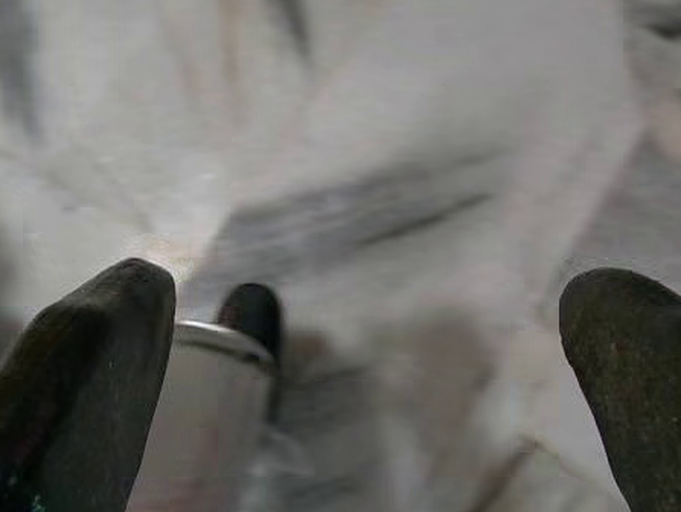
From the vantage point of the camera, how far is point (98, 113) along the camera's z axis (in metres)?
0.622

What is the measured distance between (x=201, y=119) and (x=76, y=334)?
0.595 meters

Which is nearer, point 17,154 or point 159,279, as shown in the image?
point 159,279

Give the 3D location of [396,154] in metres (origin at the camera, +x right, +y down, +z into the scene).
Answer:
(0.058, -0.107, 0.653)

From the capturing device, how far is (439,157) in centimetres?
65.8

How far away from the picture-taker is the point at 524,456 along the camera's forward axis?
662 mm

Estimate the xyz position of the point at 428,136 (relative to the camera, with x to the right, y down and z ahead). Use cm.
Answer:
(9.3, -12.7, 65.7)

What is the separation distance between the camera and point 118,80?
0.625 meters

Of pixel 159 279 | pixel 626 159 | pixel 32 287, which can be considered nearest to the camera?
pixel 159 279

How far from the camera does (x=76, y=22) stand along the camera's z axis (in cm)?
62.2

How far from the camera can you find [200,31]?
2.081ft

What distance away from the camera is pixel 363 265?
0.646 metres

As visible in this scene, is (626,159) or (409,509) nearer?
(409,509)

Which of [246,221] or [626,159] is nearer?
[246,221]

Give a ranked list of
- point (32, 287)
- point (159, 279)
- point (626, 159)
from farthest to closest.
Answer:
point (626, 159) > point (32, 287) > point (159, 279)

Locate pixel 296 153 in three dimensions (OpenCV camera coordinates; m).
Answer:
(-0.047, -0.107, 0.641)

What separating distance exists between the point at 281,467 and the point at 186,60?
17.02 inches

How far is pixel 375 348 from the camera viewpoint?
0.645 metres

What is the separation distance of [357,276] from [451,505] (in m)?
0.260

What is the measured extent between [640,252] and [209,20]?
1.751ft

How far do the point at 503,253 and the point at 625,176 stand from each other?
7.10 inches

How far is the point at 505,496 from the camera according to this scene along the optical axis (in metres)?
0.658

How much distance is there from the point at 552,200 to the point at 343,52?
27.6 cm
